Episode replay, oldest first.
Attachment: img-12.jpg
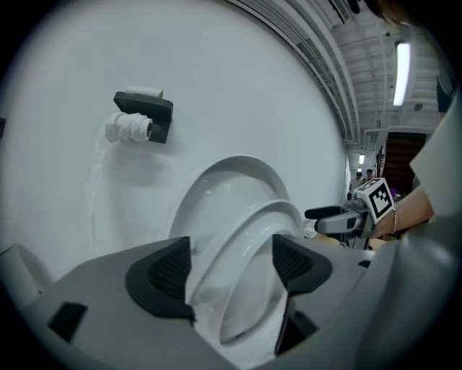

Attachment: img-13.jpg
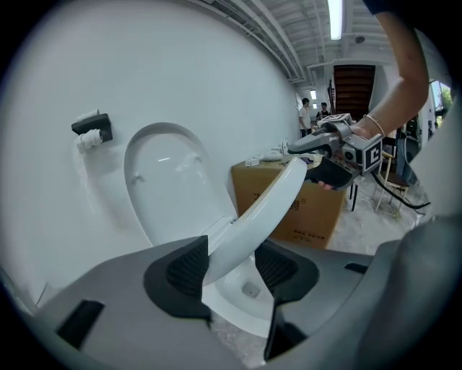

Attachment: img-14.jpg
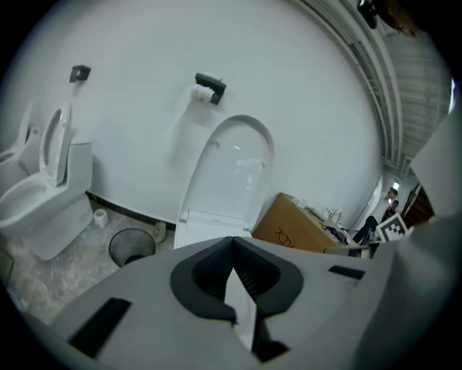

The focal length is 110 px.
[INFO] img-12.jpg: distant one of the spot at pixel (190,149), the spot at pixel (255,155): The spot at pixel (255,155).
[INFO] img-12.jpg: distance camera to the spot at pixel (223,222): 0.20 meters.
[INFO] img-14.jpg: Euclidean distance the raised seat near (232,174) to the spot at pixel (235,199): 0.13 meters.
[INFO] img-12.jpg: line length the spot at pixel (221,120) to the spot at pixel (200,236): 0.41 meters.
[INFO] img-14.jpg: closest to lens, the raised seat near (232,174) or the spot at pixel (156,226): The raised seat near (232,174).
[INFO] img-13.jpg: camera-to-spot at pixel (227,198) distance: 0.53 meters.
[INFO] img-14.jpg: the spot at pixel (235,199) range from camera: 0.54 meters.
